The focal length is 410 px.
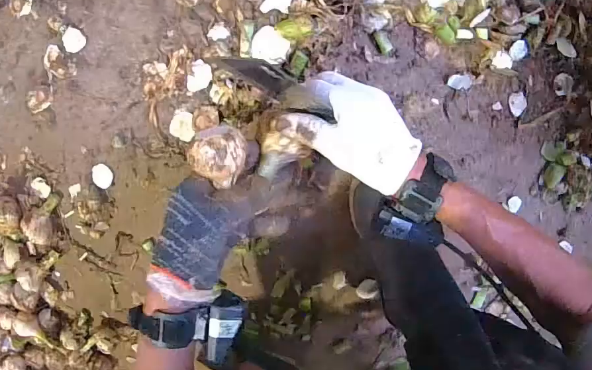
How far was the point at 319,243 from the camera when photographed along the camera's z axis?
60.8cm

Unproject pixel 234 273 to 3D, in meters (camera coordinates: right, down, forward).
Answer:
(-0.099, 0.141, 0.639)

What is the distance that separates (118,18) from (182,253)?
1.193ft

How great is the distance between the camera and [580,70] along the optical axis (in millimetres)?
483

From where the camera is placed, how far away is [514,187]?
0.578 m

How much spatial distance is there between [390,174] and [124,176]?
0.414m

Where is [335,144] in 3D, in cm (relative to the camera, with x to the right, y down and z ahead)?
(3.4, -3.5, 34.6)

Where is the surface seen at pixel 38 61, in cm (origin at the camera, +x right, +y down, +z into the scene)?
(-39.5, -19.2, 51.4)

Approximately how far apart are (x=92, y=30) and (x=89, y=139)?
0.164 metres

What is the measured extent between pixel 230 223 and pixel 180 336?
0.118 meters

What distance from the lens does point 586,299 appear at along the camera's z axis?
0.295 metres

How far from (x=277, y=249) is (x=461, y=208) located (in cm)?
33.3

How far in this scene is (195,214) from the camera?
343mm

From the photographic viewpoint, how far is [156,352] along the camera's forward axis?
0.341 meters

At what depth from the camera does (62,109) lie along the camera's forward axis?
543 mm

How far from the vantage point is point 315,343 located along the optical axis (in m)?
0.685

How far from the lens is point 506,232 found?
0.326 m
